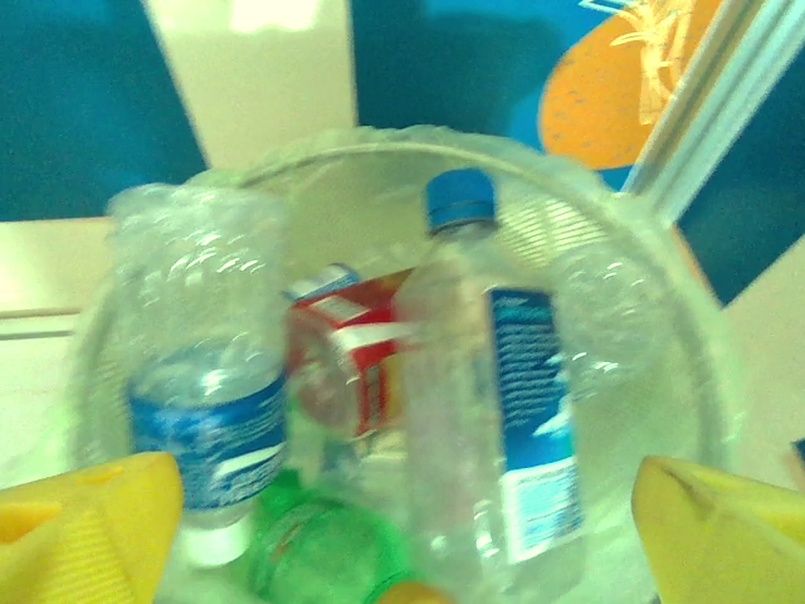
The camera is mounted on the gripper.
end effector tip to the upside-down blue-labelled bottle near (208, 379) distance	10.9 centimeters
